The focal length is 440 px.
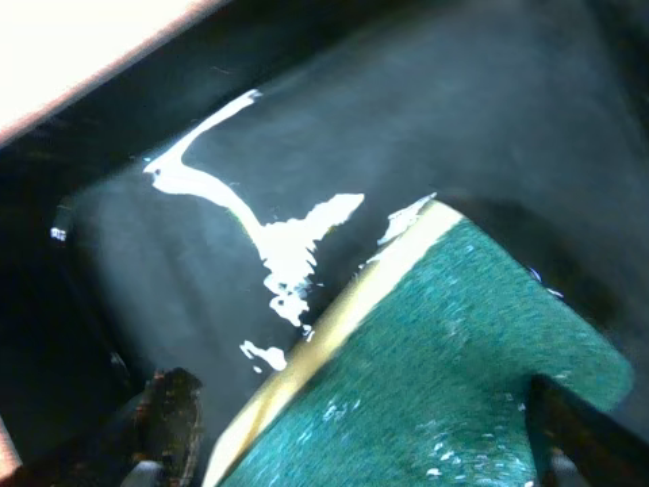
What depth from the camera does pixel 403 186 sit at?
0.122 m

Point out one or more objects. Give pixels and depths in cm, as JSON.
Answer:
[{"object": "sponge", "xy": [467, 353], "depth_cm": 10.7}]

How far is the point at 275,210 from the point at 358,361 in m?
0.052

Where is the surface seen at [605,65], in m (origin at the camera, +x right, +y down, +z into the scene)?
(0.070, -0.044, 0.103)

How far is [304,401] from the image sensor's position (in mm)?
114

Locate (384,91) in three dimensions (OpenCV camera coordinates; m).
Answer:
(0.017, -0.042, 0.120)

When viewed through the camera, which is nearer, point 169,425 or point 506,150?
point 169,425

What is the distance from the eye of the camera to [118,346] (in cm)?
15.6

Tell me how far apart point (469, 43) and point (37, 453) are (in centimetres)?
16.0

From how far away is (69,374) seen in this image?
0.464ft

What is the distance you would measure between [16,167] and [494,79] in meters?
0.131

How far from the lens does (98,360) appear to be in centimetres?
15.0

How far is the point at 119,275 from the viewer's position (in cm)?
15.3

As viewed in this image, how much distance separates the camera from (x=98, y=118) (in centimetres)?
11.8

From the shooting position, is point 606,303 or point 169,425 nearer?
point 169,425

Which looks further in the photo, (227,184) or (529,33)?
(227,184)

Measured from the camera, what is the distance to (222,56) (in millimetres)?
114

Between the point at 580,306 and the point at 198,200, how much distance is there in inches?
4.56
